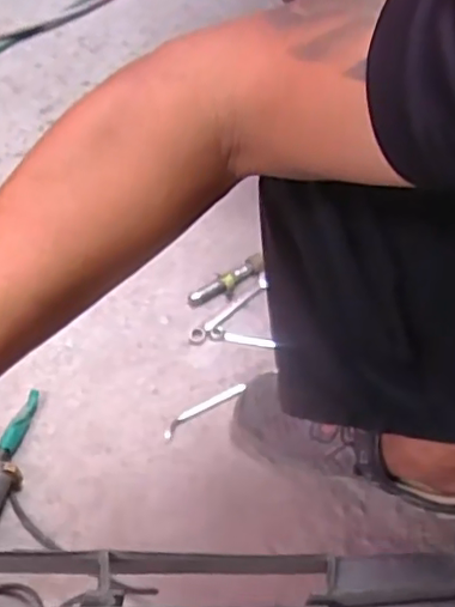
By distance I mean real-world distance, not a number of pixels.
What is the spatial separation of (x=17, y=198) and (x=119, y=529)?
46.7cm

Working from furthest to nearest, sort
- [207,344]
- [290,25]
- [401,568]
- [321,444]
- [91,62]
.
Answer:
[91,62] → [207,344] → [321,444] → [401,568] → [290,25]

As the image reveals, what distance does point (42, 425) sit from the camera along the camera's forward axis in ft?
2.468

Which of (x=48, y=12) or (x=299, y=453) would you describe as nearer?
(x=299, y=453)

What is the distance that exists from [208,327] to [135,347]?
3.53 inches

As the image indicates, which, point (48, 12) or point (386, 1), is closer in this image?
point (386, 1)

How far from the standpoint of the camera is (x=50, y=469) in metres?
0.724

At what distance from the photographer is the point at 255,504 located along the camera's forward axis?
2.316 ft

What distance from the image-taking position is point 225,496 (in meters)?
0.709

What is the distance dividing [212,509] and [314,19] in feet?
1.722

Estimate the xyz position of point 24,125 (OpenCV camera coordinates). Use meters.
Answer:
(-0.304, -0.264, 1.039)

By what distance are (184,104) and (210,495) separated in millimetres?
485

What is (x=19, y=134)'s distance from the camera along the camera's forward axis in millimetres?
1031

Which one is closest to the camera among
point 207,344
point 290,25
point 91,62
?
point 290,25

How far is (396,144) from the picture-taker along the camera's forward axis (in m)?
0.277

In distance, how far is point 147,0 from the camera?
1188 millimetres

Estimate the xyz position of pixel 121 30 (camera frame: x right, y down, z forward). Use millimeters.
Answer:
(-175, -443, 1153)

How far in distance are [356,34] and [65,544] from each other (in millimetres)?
576

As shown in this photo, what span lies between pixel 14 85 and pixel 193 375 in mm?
595

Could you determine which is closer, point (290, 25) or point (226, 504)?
point (290, 25)

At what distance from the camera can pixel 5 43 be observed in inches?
44.64

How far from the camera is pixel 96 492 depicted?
0.708m

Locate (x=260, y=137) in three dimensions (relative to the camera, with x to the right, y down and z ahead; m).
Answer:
(0.015, -0.076, 0.323)
